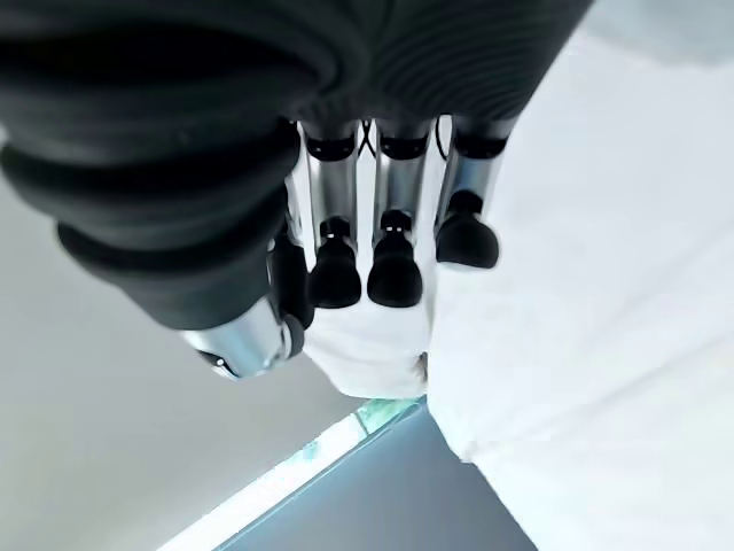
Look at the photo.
What's the distance to point (656, 362) from the camera position? Use inches. Number only.
11.6
I'd like the distance from the camera to point (266, 124). Use inches. Number only.
2.4
From where this photo was taken, how far away is point (664, 165)? Use inches. Number only.
9.1
